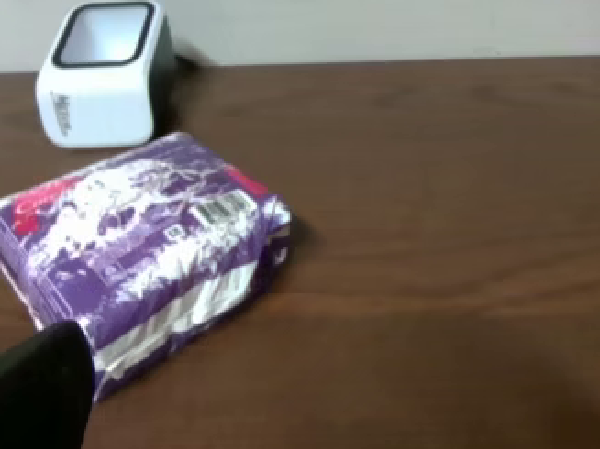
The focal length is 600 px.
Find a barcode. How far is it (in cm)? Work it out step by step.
Location: (232, 202)
Edge pixels: (198, 218), (249, 197)
Size in the image = √((249 − 198)² + (218 − 197)²) = 55 px
Actual size ≈ 2.9 cm
Depth = focal length × actual size ÷ size in the image = 600 × 2.9 ÷ 55 = 31.6 cm
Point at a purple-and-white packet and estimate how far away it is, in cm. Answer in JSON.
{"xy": [138, 244], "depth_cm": 28.1}
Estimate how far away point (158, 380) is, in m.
0.286
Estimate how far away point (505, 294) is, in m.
0.326
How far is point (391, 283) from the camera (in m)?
0.338
